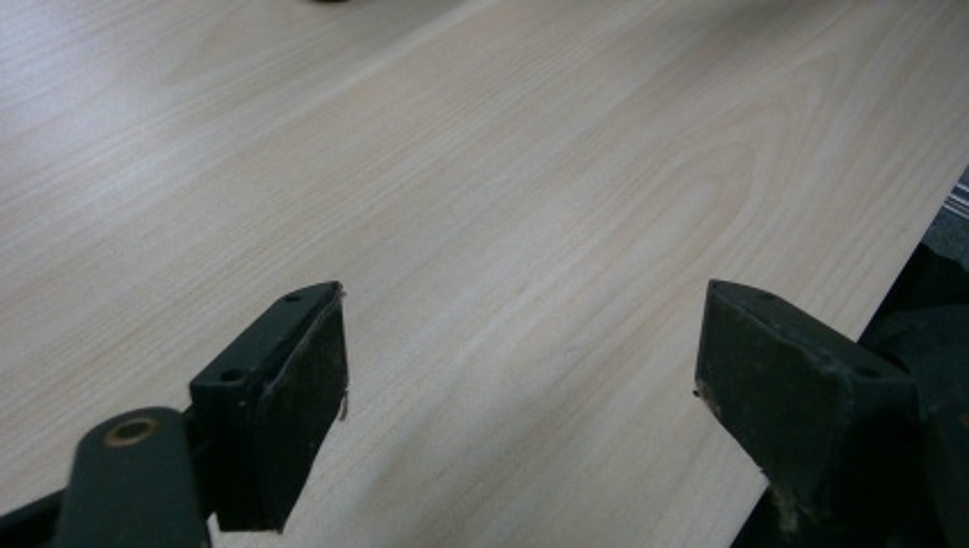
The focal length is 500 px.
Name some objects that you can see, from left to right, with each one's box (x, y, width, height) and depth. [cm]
1. black object: [0, 283, 347, 265]; 7.7 cm
2. black object: [697, 281, 272, 267]; 7.3 cm

